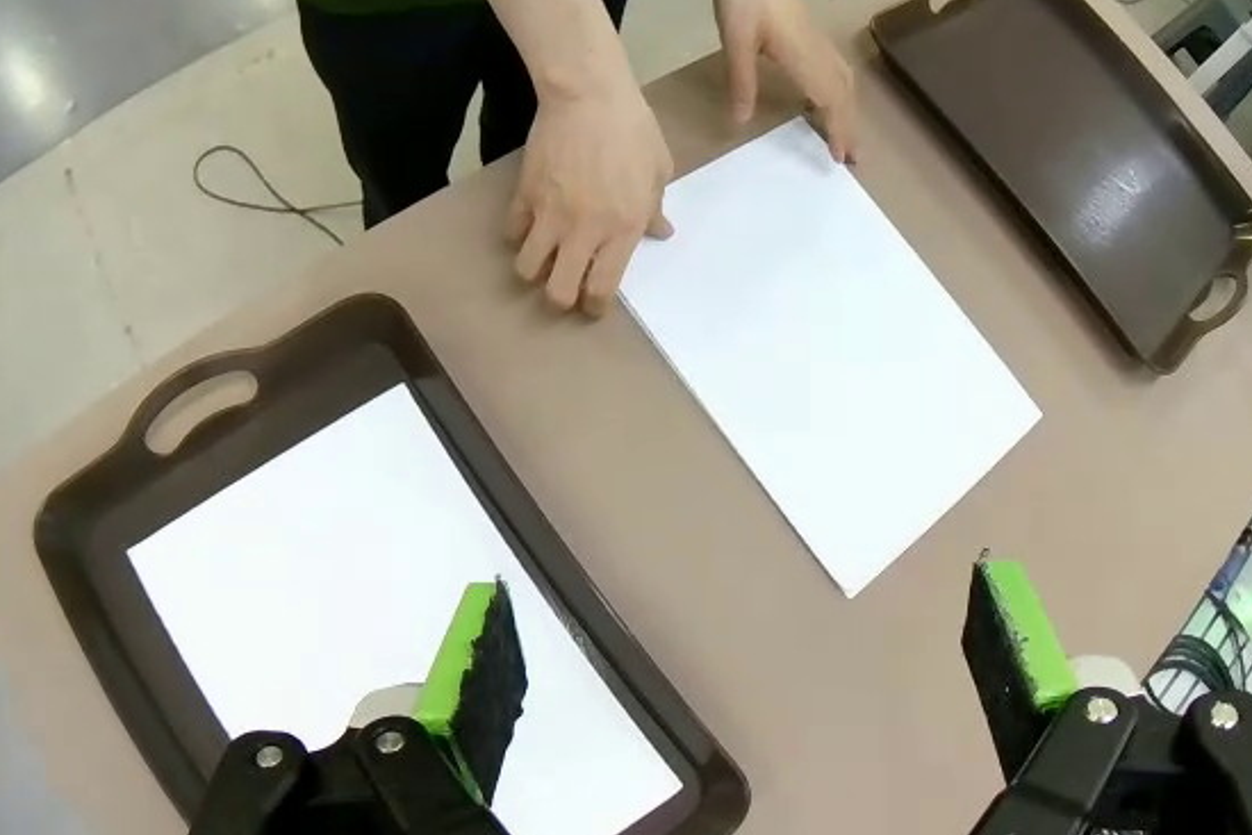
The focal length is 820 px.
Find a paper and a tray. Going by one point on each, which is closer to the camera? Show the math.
Paper: pixel (809, 331), depth ≈ 56.4 cm
Tray: pixel (1023, 73), depth ≈ 70.5 cm
Compare the depths: 56.4 < 70.5
Answer: paper
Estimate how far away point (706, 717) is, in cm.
45.9
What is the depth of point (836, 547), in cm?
51.4
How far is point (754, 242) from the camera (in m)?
0.58
